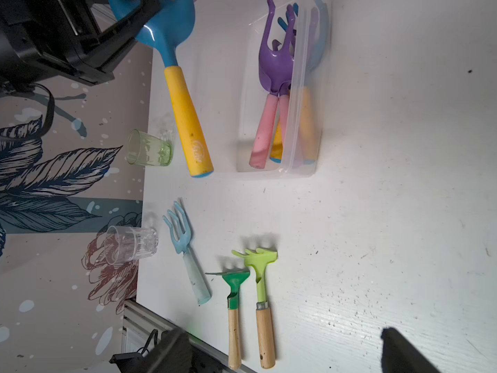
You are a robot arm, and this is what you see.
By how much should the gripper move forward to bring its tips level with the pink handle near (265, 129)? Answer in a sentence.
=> The approach-axis offset between the TCP and the pink handle near (265, 129) is 11.7 in.
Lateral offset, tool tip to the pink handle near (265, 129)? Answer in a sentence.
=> Measured sideways from the fingers, the position of the pink handle near (265, 129) is 1.0 in to the left.
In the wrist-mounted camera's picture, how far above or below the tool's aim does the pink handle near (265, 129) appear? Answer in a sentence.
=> In the end effector's frame, the pink handle near (265, 129)'s up/down displacement from the approach line is 1.1 in up.
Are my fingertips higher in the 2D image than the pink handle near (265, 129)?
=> No.
